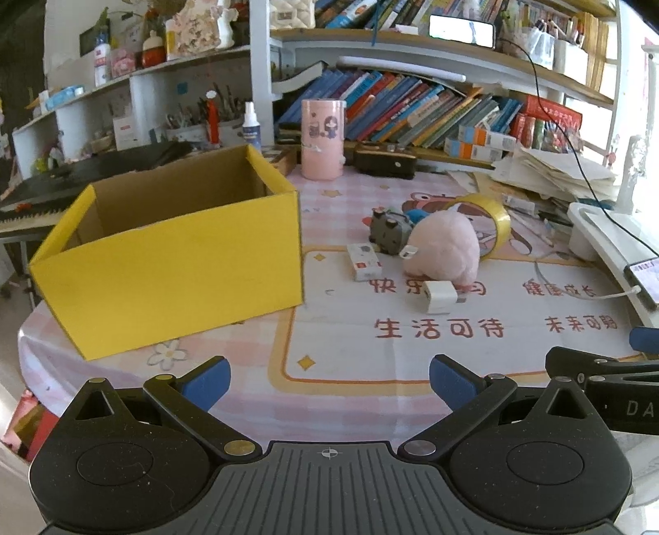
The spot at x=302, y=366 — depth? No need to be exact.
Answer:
~0.24 m
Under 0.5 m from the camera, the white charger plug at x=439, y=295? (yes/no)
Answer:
yes
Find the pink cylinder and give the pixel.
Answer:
x=322, y=140
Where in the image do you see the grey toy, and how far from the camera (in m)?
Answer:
x=389, y=229, 0.35 m
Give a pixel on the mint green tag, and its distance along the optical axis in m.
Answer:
I can't tell, because I don't see any mint green tag.
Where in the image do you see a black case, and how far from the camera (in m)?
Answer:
x=385, y=163, 0.59 m
